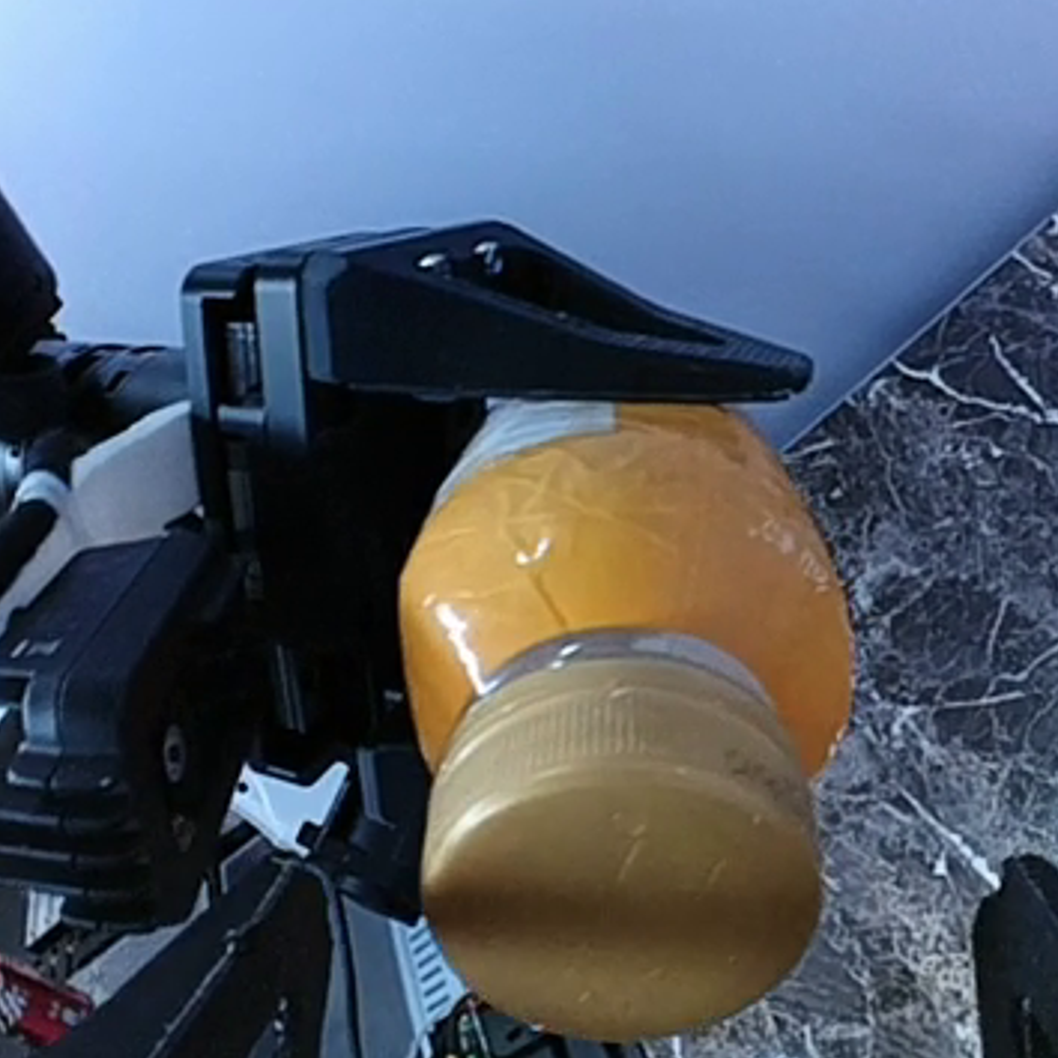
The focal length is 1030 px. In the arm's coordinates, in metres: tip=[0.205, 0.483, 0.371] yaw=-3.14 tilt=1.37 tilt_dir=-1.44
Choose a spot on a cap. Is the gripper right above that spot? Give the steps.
Cap: pixel (617, 856)
Where the gripper would land: (657, 916)
Offset right in the picture ≈ 0.004 m
Offset up in the picture ≈ 0.001 m
Picture right, in the arm's axes = (cos(yaw), sin(yaw)) = (cos(-3.14), sin(-3.14)) = (-1.000, -0.002)
Picture up, in the arm's axes = (-sin(yaw), cos(yaw)) = (0.002, -1.000)
Move = offset right × picture right + offset up × picture up = 0.004 × (-1.000, -0.002) + 0.001 × (0.002, -1.000) = (-0.004, -0.001) m
New position = tip + move = (0.205, 0.483) + (-0.004, -0.001) = (0.201, 0.482) m
Length of the move = √((-0.004)² + (-0.001)²) = 0.004 m
Lined up (within 0.02 m)? 0.004 < 0.02, so yes
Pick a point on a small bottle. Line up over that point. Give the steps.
Small bottle: pixel (626, 605)
Where the gripper would land: (657, 916)
Offset right in the picture ≈ 0.002 m
Offset up in the picture ≈ 0.034 m
Picture right, in the arm's axes = (cos(yaw), sin(yaw)) = (cos(-3.14), sin(-3.14)) = (-1.000, -0.002)
Picture up, in the arm's axes = (-sin(yaw), cos(yaw)) = (0.002, -1.000)
Move = offset right × picture right + offset up × picture up = 0.002 × (-1.000, -0.002) + 0.034 × (0.002, -1.000) = (-0.002, -0.034) m
New position = tip + move = (0.205, 0.483) + (-0.002, -0.034) = (0.203, 0.449) m
Length of the move = √((-0.002)² + (-0.034)²) = 0.034 m
Lined up to begin with (within 0.02 m)? 0.034 ≥ 0.02, so no
